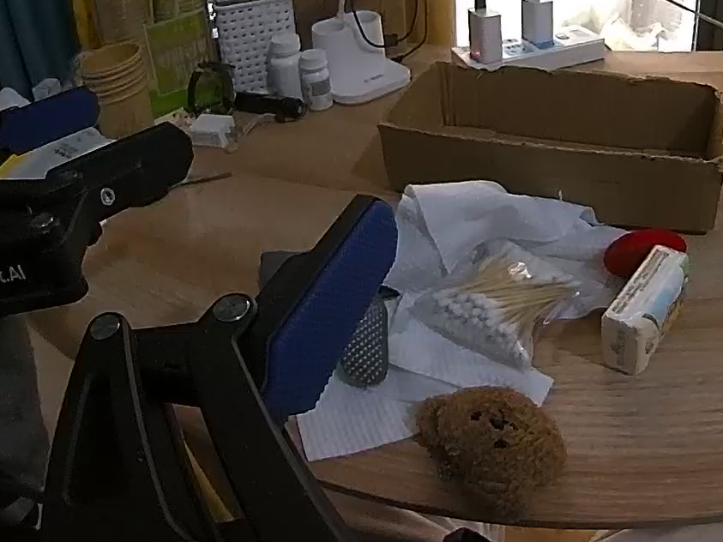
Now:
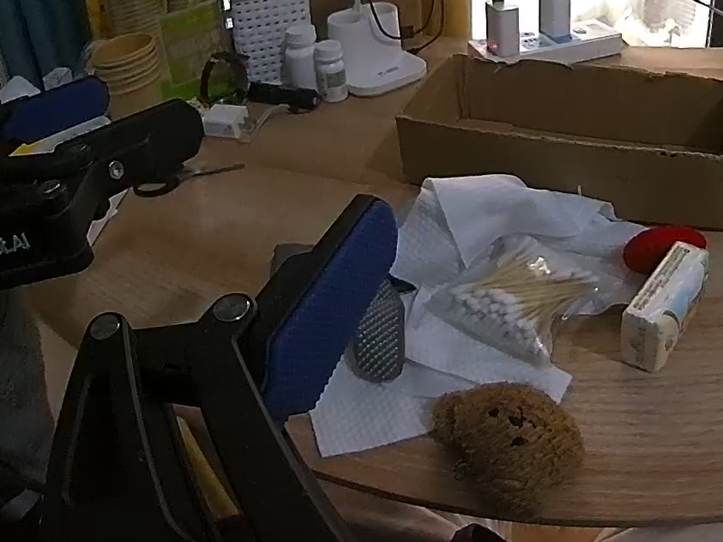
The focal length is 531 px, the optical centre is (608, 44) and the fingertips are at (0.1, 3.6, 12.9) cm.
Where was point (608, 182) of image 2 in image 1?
[589, 186]
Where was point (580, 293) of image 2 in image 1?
[562, 297]
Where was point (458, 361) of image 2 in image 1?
[441, 365]
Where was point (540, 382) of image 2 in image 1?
[522, 385]
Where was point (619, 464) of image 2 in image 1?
[603, 465]
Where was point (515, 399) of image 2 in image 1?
[497, 402]
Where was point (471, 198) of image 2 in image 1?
[452, 204]
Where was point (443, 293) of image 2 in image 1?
[427, 298]
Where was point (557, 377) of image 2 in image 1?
[538, 380]
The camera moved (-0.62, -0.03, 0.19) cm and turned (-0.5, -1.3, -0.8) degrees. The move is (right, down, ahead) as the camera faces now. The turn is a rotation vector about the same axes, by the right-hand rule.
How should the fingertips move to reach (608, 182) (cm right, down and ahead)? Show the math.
In image 1: (589, 186)
Lens distortion: small
Corrected for the turn = (589, 186) rotated by (0.5, 1.3, 0.8) degrees = (599, 181)
Disparity in x = 599 - 608 = -9 px, too small to triangulate
Depth ≈ 35.5 cm
Right of the camera ≈ 0.0 cm
Down from the camera ≈ 9.5 cm
Offset = (right, down, depth) - fingertips = (0.0, 9.5, 35.5) - (0.1, 3.6, 12.9) = (-0.1, 5.9, 22.6) cm
Between the fingers? no
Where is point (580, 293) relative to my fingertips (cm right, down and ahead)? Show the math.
In image 1: (562, 297)
Lens distortion: too large to triangulate
Depth ≈ 28.5 cm
Right of the camera ≈ -1.7 cm
Down from the camera ≈ 14.6 cm
Offset = (right, down, depth) - fingertips = (-1.7, 14.6, 28.5) - (0.1, 3.6, 12.9) = (-1.8, 11.0, 15.6) cm
Between the fingers? no
